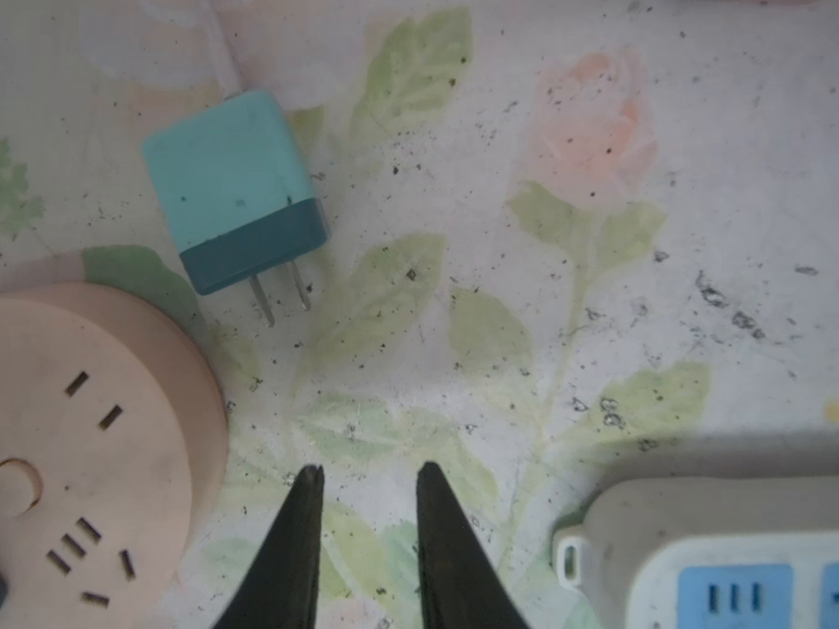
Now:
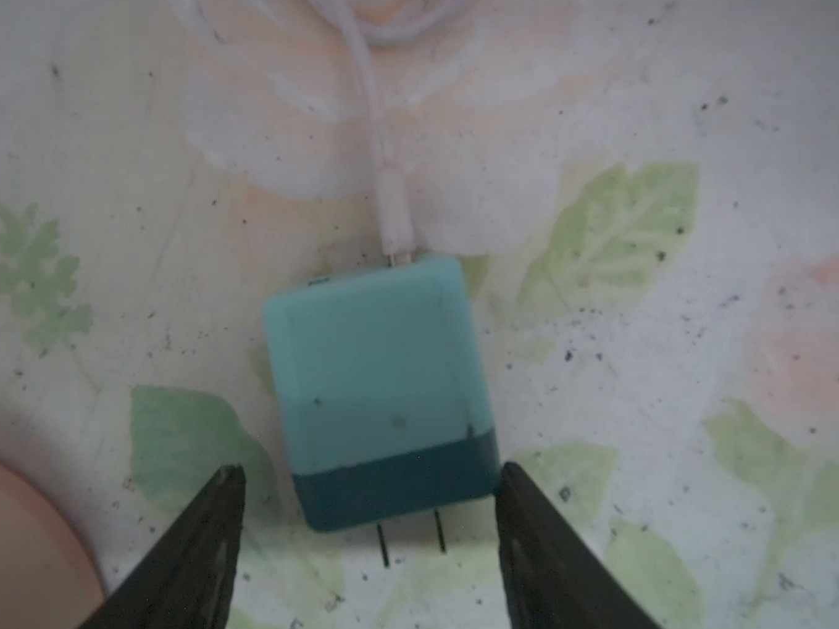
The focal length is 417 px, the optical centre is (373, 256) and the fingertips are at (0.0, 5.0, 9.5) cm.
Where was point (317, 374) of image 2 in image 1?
[179, 180]
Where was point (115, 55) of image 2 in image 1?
[25, 10]
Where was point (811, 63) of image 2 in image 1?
out of view
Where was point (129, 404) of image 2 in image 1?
[81, 263]
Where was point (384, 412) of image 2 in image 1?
[229, 198]
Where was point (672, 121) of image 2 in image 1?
out of view
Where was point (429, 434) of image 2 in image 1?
[262, 208]
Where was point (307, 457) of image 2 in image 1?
[183, 238]
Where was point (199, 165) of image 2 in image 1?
[99, 79]
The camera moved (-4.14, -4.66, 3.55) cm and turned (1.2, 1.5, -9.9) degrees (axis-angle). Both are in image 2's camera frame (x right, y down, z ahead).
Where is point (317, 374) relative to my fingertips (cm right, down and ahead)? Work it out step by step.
Same point in image 1: (179, 180)
Lens distortion: small
With the camera's turn undone = (179, 180) rotated by (-1.2, -1.5, 9.9) degrees = (182, 155)
Shift in y = 155 - 374 = -219 px
Pixels from centre = 155 - 256 = -101 px
Depth = (focal length × move down - pixels from centre × move ahead) / shift = (417 × (-4.66) - (-101) × 3.55) / (-219) = (-1943.22 - (-358.55)) / (-219) = -1584.67 / (-219) = 7.2 cm
Right of the camera = (x - centre x) × depth / focal length = (317 - 373) × 7.2 / 417 = -1.0 cm
Down from the camera = (y - centre y) × depth / focal length = (374 - 256) × 7.2 / 417 = 2.0 cm
From the fingertips = (right, down, depth) - fingertips = (-1.0, 2.0, 7.2) - (0.0, 5.0, 9.5) = (-1.0, -3.0, -2.3) cm
Would the fingertips close on that exact spot? no
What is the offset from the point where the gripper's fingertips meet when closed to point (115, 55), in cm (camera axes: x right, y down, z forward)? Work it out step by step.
Same point in image 1: (25, 10)
Lens distortion: small
With the camera's turn undone = (25, 10) rotated by (-1.2, -1.5, 9.9) degrees = (59, -41)
Shift in y = -41 - 55 = -96 px
Pixels from centre = -41 - 256 = -297 px
Depth = (focal length × move down - pixels from centre × move ahead) / shift = (417 × (-4.66) - (-297) × 3.55) / (-96) = (-1943.22 - (-1054.35)) / (-96) = -888.87 / (-96) = 9.3 cm
Right of the camera ≈ -5.7 cm
Down from the camera ≈ -4.2 cm
From the fingertips = (right, down, depth) - fingertips = (-5.7, -4.2, 9.3) - (0.0, 5.0, 9.5) = (-5.7, -9.2, -0.2) cm
Would the fingertips close on that exact spot? no
